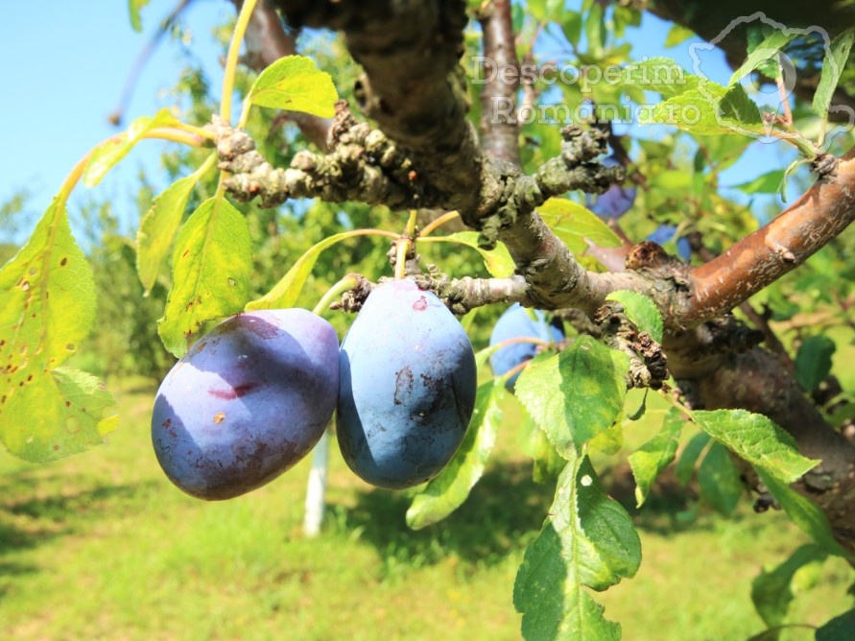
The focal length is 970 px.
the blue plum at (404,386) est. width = 30 millimeters.
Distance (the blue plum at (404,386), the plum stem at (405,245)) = 36 millimeters.
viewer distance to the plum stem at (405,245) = 228 millimeters.
